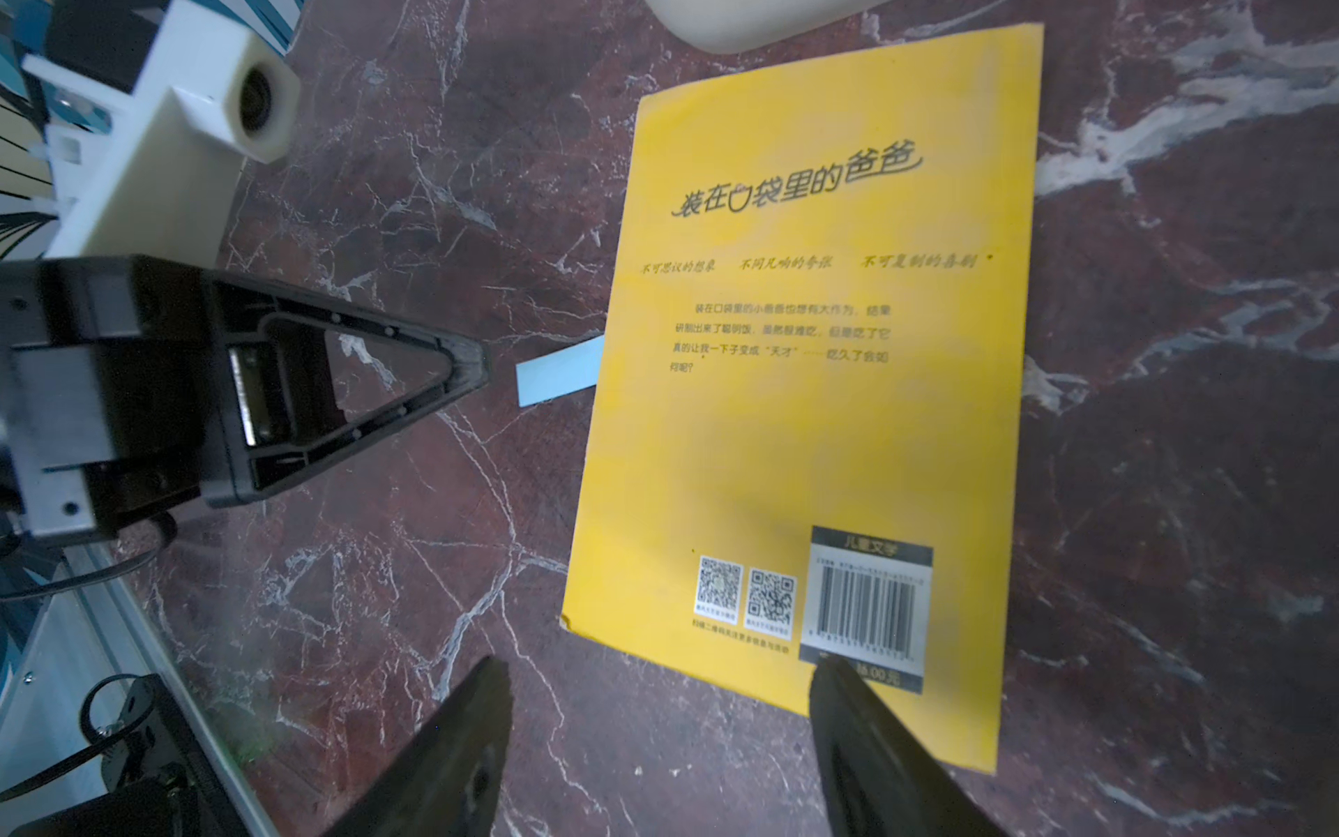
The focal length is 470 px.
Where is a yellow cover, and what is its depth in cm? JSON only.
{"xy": [797, 510], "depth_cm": 15.3}
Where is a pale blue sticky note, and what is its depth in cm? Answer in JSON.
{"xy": [560, 373], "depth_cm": 22.4}
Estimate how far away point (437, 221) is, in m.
0.280
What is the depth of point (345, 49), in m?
0.356
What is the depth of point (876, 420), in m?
0.148
